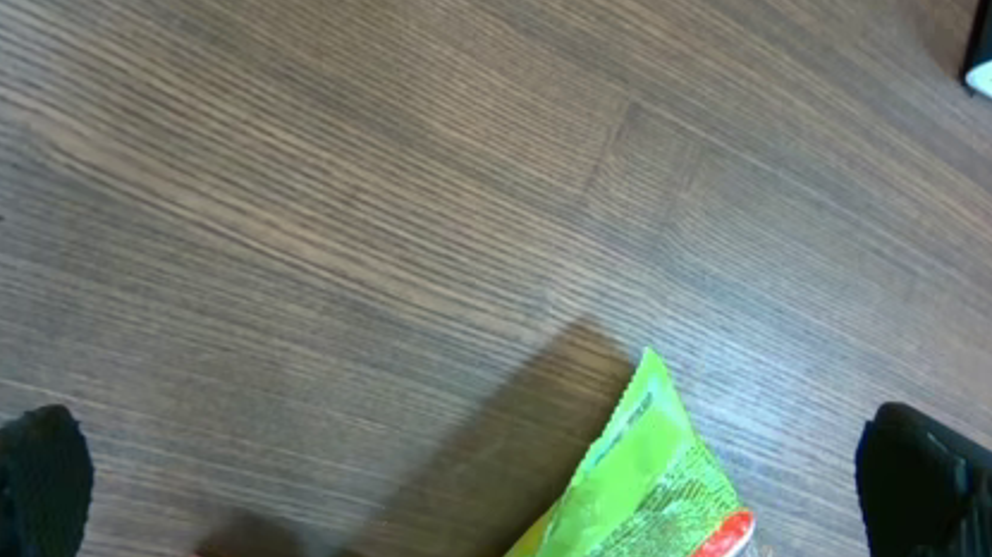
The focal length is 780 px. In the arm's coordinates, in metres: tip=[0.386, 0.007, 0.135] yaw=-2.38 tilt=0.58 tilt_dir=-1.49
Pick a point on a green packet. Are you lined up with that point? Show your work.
Green packet: pixel (644, 534)
Where the gripper would land: (283, 275)
Gap right in the picture ≈ 0.112 m
Gap up in the picture ≈ -0.086 m
Picture right, in the arm's axes = (cos(yaw), sin(yaw)) = (cos(-2.38), sin(-2.38)) = (-0.724, -0.690)
Picture up, in the arm's axes = (-sin(yaw), cos(yaw)) = (0.690, -0.724)
Move = gap right * picture right + gap up * picture up = 0.112 * (-0.724, -0.690) + (-0.086) * (0.690, -0.724) = (-0.140, -0.015) m
New position = tip + move = (0.386, 0.007) + (-0.140, -0.015) = (0.246, -0.008) m
Length of the move = sqrt((-0.140)^2 + (-0.015)^2) = 0.141 m
Lined up (within 0.02 m)? 0.141 >= 0.02, so no
